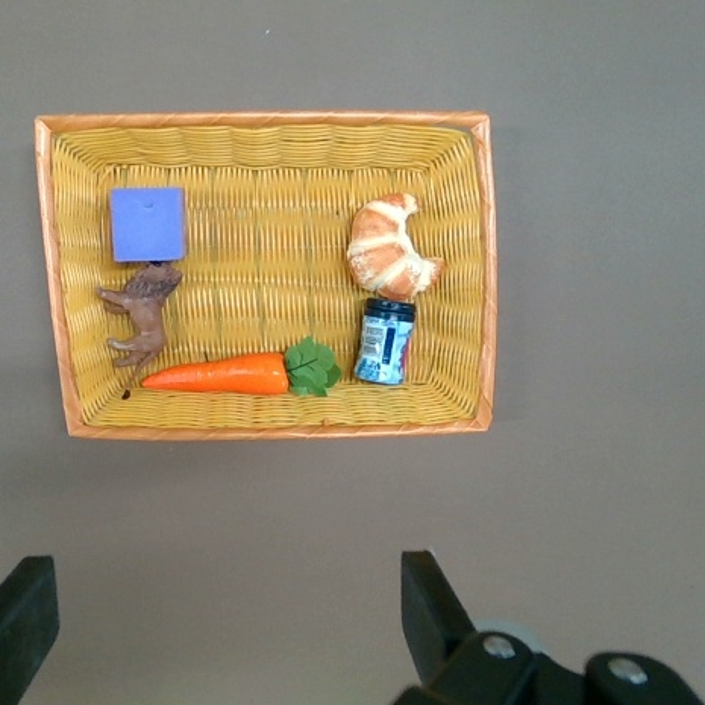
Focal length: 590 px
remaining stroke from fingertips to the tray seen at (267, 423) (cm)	37.9
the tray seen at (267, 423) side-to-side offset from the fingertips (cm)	right by 1.2
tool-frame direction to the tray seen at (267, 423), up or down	down
